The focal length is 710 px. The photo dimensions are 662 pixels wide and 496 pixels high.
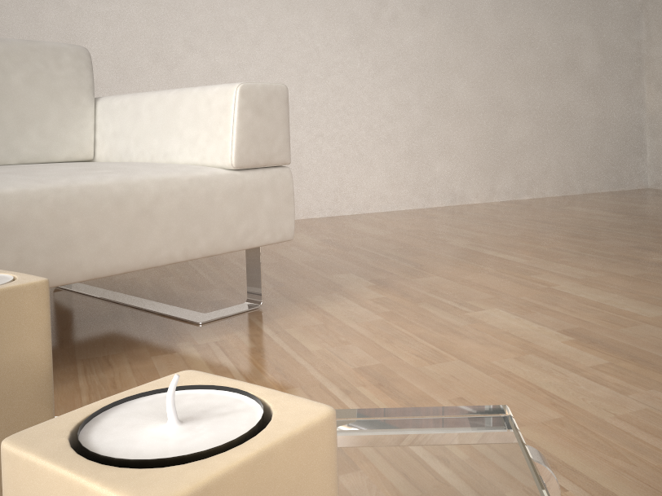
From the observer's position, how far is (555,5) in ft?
13.3

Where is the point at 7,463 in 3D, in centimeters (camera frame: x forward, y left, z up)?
(20, 8, -6)

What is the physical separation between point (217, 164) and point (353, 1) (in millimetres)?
2248

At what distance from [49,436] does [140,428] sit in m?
0.02

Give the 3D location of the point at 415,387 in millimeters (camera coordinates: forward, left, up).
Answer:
(1313, -150, -243)

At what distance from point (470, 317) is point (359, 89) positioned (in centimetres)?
218

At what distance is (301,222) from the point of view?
3528 mm

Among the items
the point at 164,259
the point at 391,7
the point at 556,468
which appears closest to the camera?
the point at 556,468

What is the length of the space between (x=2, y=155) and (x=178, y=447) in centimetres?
186

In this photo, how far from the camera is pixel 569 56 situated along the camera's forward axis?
163 inches

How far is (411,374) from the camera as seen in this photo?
4.52 ft

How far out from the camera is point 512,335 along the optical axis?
5.18 feet

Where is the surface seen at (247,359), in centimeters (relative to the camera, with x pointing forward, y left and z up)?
(151, 17, -22)

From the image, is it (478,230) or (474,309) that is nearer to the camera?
(474,309)

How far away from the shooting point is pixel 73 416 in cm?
22

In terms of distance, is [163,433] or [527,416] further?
[527,416]

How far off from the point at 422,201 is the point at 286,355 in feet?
8.19

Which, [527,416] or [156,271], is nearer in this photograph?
[527,416]

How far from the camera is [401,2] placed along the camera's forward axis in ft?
12.1

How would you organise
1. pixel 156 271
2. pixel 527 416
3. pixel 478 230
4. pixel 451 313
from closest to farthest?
pixel 527 416 → pixel 451 313 → pixel 156 271 → pixel 478 230

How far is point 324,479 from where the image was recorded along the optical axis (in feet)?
0.69

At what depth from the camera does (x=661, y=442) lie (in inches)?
41.5

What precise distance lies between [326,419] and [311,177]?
3.46 metres
